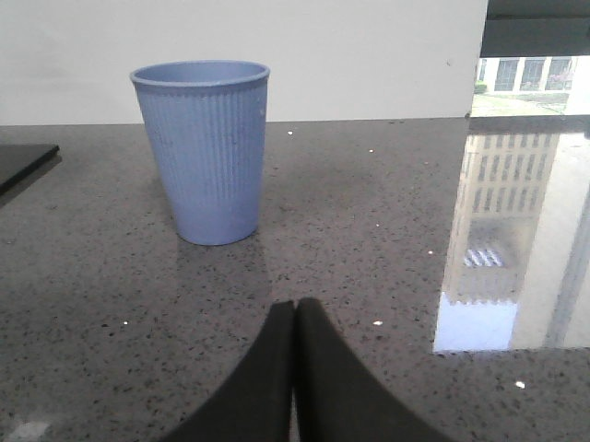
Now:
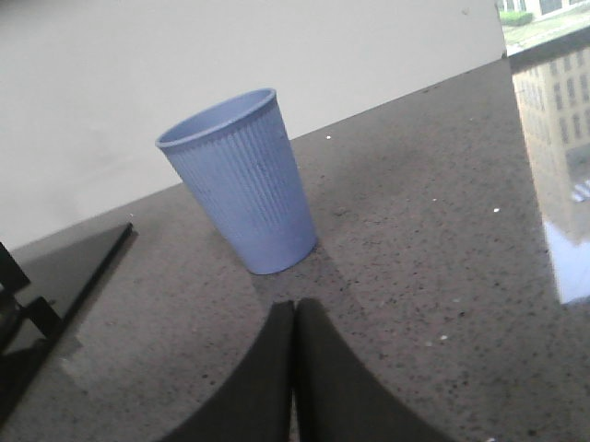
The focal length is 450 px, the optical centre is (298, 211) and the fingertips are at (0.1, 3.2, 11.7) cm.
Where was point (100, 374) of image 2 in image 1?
out of view
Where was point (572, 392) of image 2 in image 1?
[460, 435]
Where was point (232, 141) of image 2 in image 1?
[214, 103]
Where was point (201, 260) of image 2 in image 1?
[128, 208]
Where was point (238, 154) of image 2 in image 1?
[215, 117]
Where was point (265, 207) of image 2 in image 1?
[222, 179]
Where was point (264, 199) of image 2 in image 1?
[224, 171]
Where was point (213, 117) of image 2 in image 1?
[195, 72]
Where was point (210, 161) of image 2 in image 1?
[184, 114]
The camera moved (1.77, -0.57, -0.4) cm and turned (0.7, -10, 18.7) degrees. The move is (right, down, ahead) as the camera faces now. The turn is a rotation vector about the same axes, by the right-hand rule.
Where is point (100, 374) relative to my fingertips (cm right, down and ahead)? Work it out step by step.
Match in image 1: out of view, so can't triangulate
Depth by eye: about 28.2 cm
Right of the camera: about -12.2 cm
Down from the camera: about 10.1 cm
From the fingertips = (right, down, depth) - fingertips = (-12.2, 10.1, 28.2) - (0.1, 3.2, 11.7) = (-12.3, 6.9, 16.5) cm
Between the fingers? no
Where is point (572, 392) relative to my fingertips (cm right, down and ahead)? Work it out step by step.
Match in image 1: (460, 435)
Lens distortion: small
Corrected for the turn = (460, 435) rotated by (-0.7, 10, -18.7) degrees = (630, 380)
Shift in x = 630 - 572 = 58 px
Pixels from centre = 630 - 298 = 332 px
Depth = (focal length * move right - pixels from centre * move ahead) / shift = (450 * 1.77 - 332 * (-0.4)) / 58 = (796.5 - (-132.8)) / 58 = 929.3 / 58 = 16.0 cm
Right of the camera = (x - centre x) * depth / focal length = (572 - 298) * 16.0 / 450 = 9.7 cm
Down from the camera = (y - centre y) * depth / focal length = (392 - 211) * 16.0 / 450 = 6.4 cm
From the fingertips = (right, down, depth) - fingertips = (9.7, 6.4, 16.0) - (0.1, 3.2, 11.7) = (9.6, 3.2, 4.3) cm
Between the fingers? no
